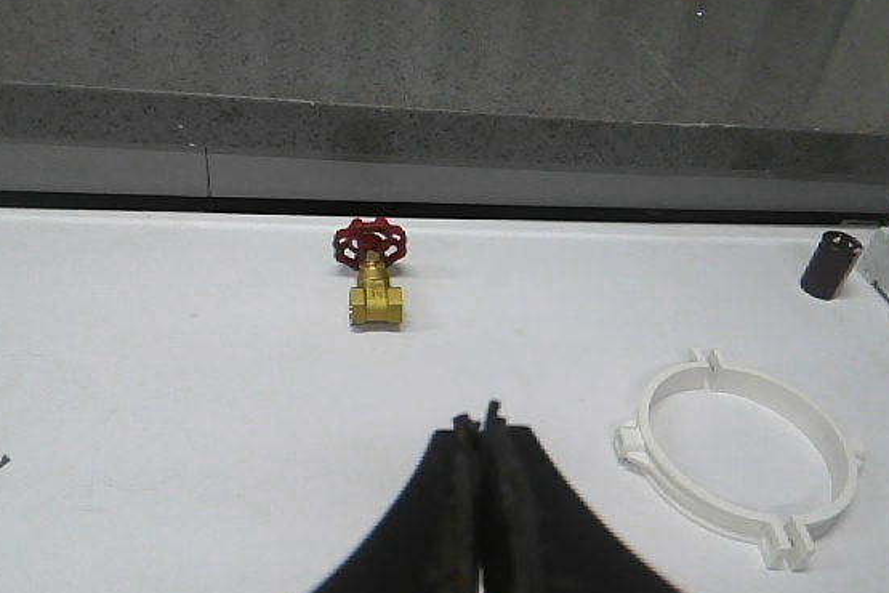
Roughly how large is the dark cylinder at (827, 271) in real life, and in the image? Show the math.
Physical size ≈ 5.1 cm
Endpoints: (815, 295), (847, 234)
Apparent size = √((847 − 815)² + (295 − 234)²) = 69 px
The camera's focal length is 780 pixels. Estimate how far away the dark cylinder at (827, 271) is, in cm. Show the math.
Distance from the camera = focal length × physical size / apparent size = 780 × 5.1 / 69 = 57.7 cm
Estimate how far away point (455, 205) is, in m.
0.636
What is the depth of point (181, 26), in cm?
61.5
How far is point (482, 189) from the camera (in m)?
0.629
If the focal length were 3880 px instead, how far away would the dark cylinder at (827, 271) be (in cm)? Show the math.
Distance from the camera = focal length × physical size / apparent size = 3880 × 5.1 / 69 = 286.8 cm
